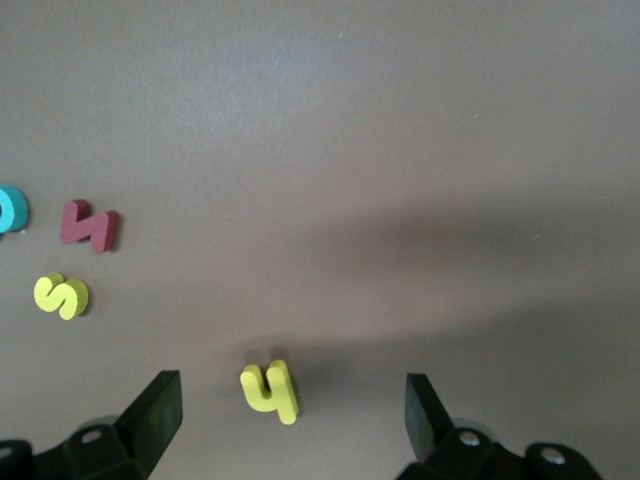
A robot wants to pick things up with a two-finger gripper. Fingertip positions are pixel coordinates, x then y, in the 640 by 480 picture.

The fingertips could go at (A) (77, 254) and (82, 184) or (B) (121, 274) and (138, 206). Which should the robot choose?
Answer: A

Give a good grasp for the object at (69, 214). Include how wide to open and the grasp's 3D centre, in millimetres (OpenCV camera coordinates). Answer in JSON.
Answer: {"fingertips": [[51, 211], [135, 238]], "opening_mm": 48, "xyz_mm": [-118, -8, 198]}

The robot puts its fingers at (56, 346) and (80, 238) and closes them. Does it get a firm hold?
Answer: No

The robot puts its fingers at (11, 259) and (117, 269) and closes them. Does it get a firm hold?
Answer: No

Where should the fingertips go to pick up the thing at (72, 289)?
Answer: [[62, 329], [70, 258]]

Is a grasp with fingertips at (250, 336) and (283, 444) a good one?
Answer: Yes

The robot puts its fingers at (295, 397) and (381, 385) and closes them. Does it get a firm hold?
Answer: No

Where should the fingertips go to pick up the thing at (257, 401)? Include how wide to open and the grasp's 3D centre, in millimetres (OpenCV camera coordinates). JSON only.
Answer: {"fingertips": [[231, 397], [313, 385]], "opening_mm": 46, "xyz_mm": [-27, 80, 205]}

